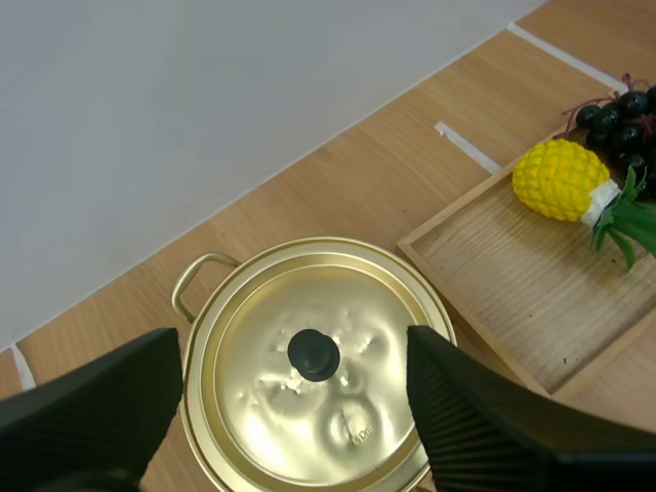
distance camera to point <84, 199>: 29.9 cm
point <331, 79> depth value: 36.3 cm
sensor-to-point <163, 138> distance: 30.4 cm
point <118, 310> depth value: 36.2 cm
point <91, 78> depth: 24.4 cm
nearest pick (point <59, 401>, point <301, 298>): point <59, 401>
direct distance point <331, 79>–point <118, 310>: 28.7 cm
